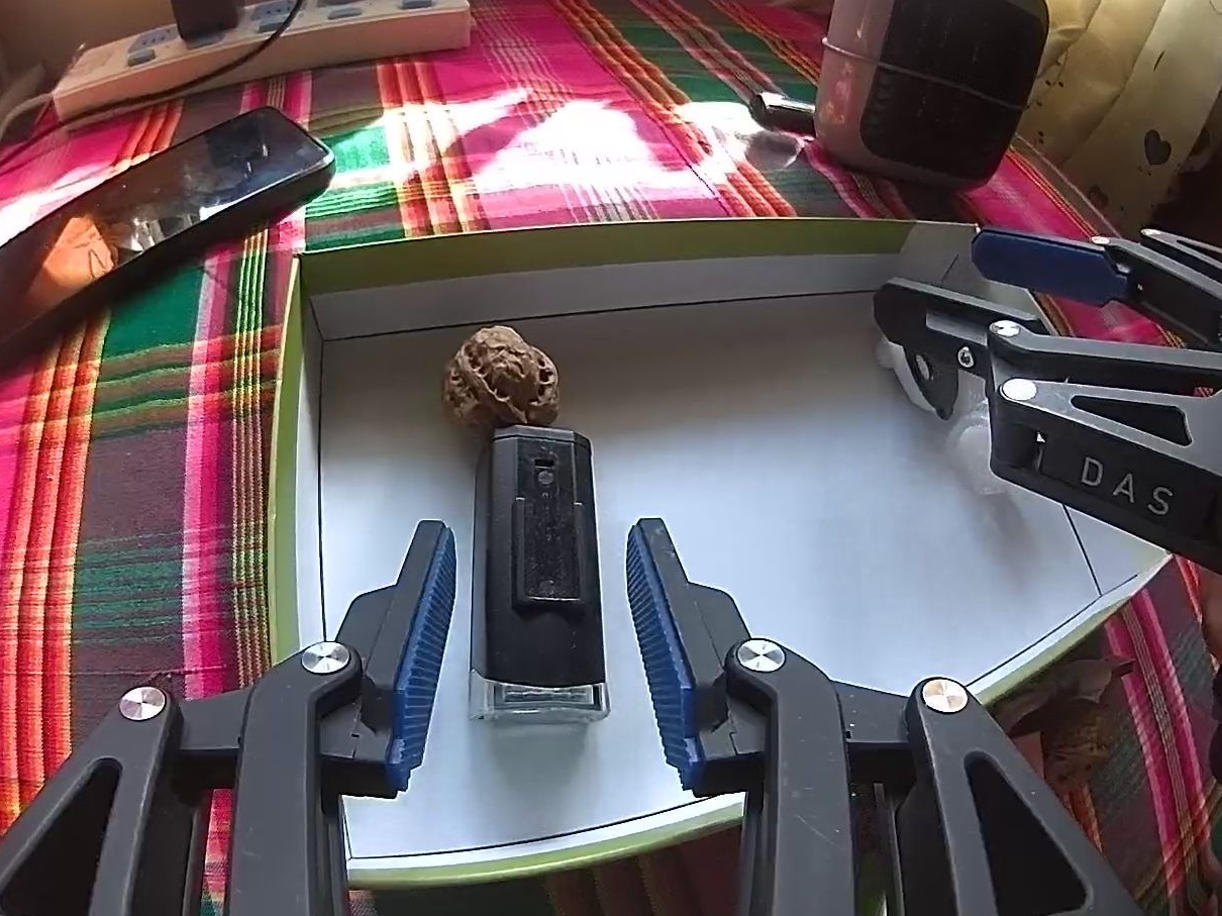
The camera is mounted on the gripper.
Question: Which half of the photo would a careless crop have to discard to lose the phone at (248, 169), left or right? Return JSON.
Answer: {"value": "left"}

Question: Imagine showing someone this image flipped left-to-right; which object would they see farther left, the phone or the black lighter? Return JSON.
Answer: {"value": "the black lighter"}

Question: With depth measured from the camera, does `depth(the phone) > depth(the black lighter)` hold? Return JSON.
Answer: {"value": "yes"}

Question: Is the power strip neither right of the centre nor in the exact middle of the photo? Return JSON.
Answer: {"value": "yes"}

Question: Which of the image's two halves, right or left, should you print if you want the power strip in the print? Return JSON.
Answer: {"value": "left"}

